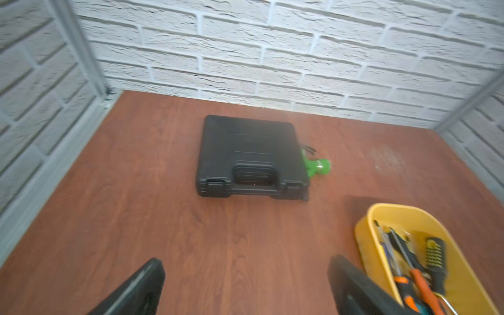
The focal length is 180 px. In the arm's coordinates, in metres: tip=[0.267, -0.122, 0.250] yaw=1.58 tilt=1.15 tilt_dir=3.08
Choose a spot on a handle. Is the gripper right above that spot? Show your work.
Handle: at (429, 298)
Going straight down, the gripper lands at: (223, 296)
Error right in the image ≈ 0.349 m
Error up in the image ≈ -0.002 m
Image right, in the arm's axes = (cos(yaw), sin(yaw)) = (cos(1.58), sin(1.58)) = (-0.009, 1.000)
Image up, in the arm's axes = (-sin(yaw), cos(yaw)) = (-1.000, -0.009)
Move = error right × image right + error up × image up = 0.349 × (-0.009, 1.000) + (-0.002) × (-1.000, -0.009) = (-0.001, 0.349) m
Target = tip + move = (0.267, -0.122) + (-0.001, 0.349) = (0.266, 0.227) m
Length of the move = √((-0.001)² + 0.349²) = 0.349 m
Lined up (within 0.02 m)? 0.349 ≥ 0.02, so no
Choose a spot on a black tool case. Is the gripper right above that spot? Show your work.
Black tool case: at (251, 160)
Going straight down, the gripper lands at: (223, 296)
Error right in the image ≈ 0.035 m
Error up in the image ≈ 0.214 m
Image right, in the arm's axes = (cos(yaw), sin(yaw)) = (cos(1.58), sin(1.58)) = (-0.009, 1.000)
Image up, in the arm's axes = (-sin(yaw), cos(yaw)) = (-1.000, -0.009)
Move = error right × image right + error up × image up = 0.035 × (-0.009, 1.000) + 0.214 × (-1.000, -0.009) = (-0.214, 0.033) m
Target = tip + move = (0.267, -0.122) + (-0.214, 0.033) = (0.053, -0.089) m
Length of the move = √((-0.214)² + 0.033²) = 0.217 m
Lined up (within 0.02 m)? 0.217 ≥ 0.02, so no
